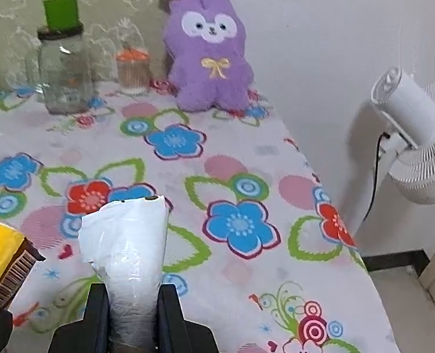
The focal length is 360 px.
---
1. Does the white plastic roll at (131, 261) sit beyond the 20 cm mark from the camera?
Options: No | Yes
No
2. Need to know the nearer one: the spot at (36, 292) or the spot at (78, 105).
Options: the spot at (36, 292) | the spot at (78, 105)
the spot at (36, 292)
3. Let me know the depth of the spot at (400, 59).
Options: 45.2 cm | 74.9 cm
74.9 cm
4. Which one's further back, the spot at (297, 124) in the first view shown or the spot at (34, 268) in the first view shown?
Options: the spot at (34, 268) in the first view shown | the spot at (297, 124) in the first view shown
the spot at (297, 124) in the first view shown
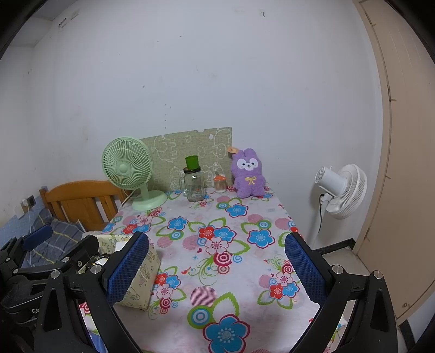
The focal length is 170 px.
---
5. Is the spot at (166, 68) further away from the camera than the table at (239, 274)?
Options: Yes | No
Yes
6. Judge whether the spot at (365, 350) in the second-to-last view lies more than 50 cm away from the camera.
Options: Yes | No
No
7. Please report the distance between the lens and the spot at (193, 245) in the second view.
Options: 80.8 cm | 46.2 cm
46.2 cm
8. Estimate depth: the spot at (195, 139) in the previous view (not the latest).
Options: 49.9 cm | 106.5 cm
49.9 cm
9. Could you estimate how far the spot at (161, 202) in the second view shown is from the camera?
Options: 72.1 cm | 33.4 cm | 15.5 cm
72.1 cm
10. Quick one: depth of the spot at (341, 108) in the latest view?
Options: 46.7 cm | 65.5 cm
65.5 cm
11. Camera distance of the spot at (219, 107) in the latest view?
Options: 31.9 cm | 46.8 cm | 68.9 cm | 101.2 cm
68.9 cm
